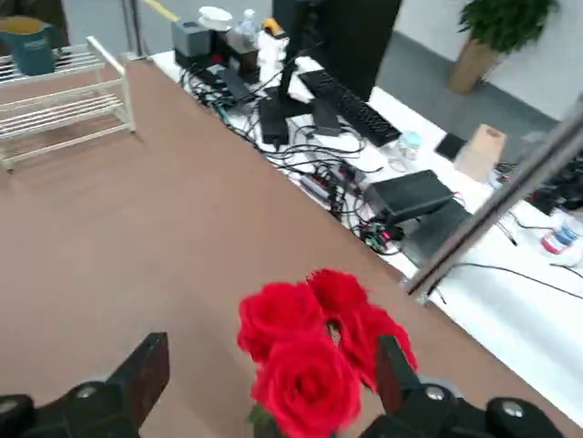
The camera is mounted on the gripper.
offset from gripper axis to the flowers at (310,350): 2.1 cm to the right; 8.5 cm down.
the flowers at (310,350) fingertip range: 17.8 cm.
